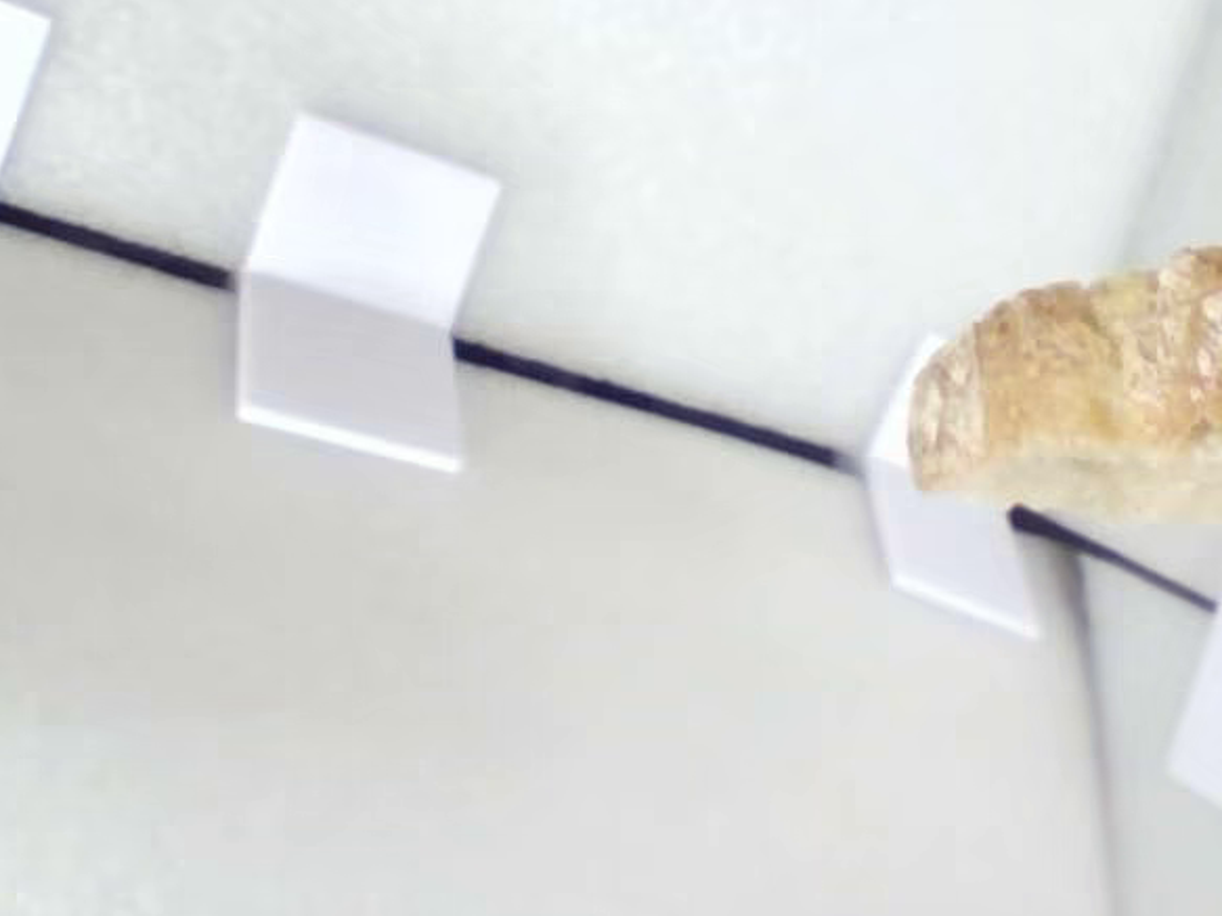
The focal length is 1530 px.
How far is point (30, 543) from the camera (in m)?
0.408
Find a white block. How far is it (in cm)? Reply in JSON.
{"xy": [376, 214], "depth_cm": 51.3}
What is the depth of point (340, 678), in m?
0.431
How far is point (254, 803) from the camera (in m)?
0.402
